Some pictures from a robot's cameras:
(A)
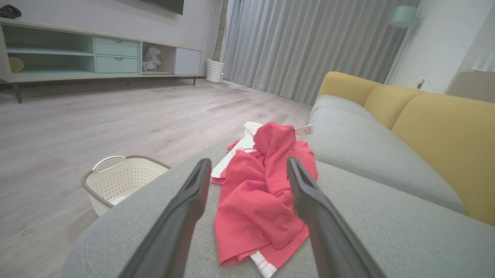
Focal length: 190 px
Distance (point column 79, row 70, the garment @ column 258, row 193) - 205 centimetres
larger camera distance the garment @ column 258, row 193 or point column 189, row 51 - point column 189, row 51
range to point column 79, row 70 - 153 centimetres
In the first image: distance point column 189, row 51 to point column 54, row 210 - 234 centimetres
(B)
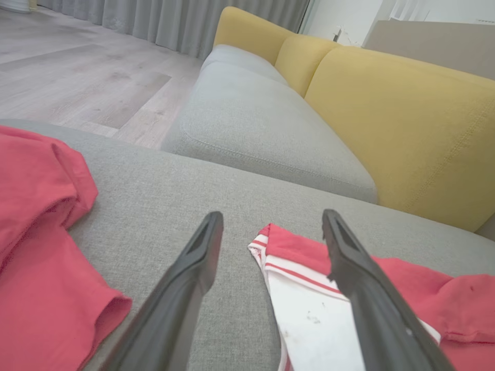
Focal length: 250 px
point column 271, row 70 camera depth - 191 centimetres
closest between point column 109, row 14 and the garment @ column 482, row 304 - the garment @ column 482, row 304
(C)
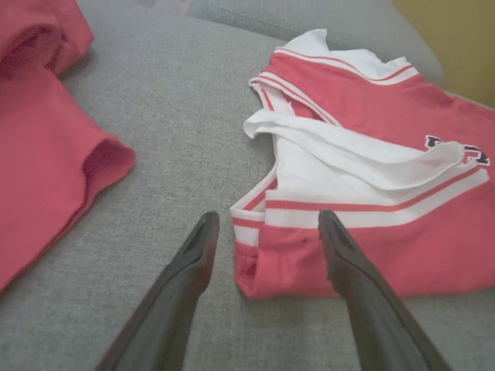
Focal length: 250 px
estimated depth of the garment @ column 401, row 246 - 13 centimetres
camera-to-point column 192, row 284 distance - 7 centimetres
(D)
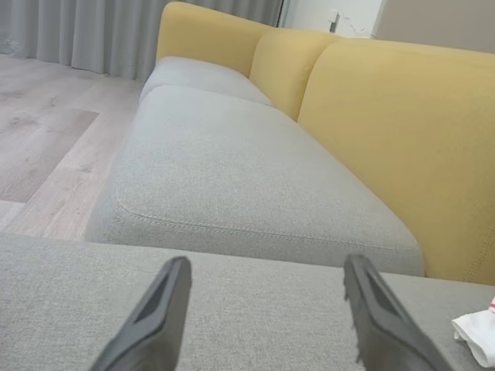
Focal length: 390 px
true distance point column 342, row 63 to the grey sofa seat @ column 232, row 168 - 77 centimetres
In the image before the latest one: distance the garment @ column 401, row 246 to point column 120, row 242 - 14 centimetres
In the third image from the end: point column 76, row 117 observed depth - 115 centimetres
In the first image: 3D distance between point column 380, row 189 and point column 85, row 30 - 207 centimetres
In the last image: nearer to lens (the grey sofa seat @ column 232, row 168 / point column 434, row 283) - point column 434, row 283
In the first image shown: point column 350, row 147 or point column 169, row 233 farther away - point column 350, row 147
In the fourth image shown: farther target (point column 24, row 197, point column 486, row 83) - point column 24, row 197
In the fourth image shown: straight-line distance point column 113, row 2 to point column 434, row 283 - 355 centimetres
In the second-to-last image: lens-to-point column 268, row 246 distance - 11 centimetres
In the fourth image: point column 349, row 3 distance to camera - 211 centimetres
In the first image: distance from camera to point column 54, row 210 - 61 centimetres
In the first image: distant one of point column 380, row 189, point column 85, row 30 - point column 85, row 30
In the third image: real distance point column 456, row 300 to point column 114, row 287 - 18 centimetres
